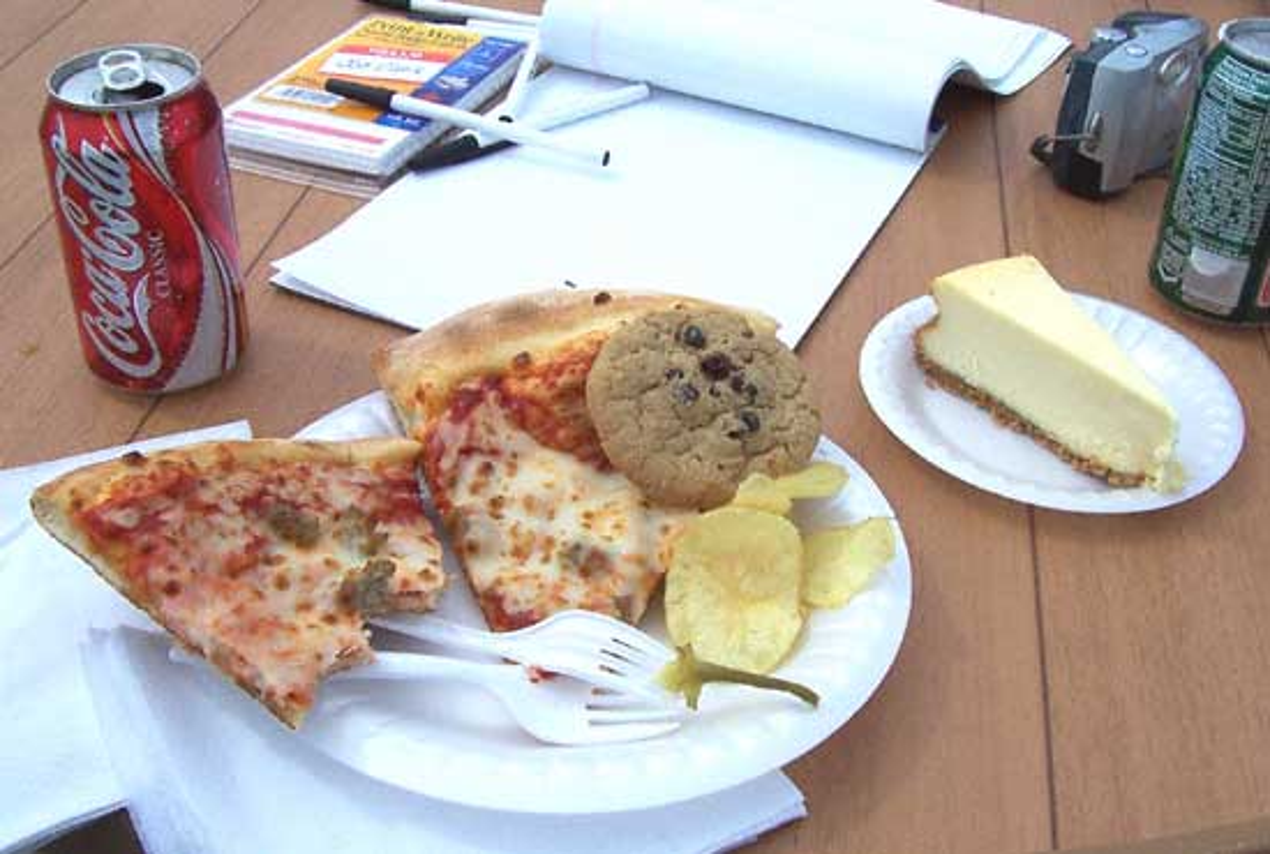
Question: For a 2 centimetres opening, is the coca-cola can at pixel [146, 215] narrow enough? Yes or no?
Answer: no

